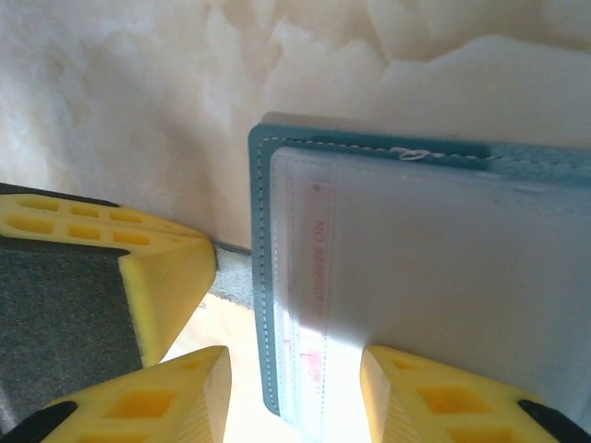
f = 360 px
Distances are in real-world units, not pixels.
<question>If I drew a straight line from pixel x=64, y=72 to pixel x=98, y=375, how long would it be?</question>
<answer>It's about 11.7cm.</answer>
<question>Given pixel x=434, y=136 and pixel x=147, y=245, return the one farther from the camera.</question>
<answer>That would be pixel x=147, y=245.</answer>
<question>How far off is pixel x=476, y=361 from whoever took this picture?</question>
<answer>It's about 7.8cm away.</answer>
<question>What's the z-distance of pixel x=156, y=355 from the camera?</question>
<answer>Depth: 9.9cm.</answer>
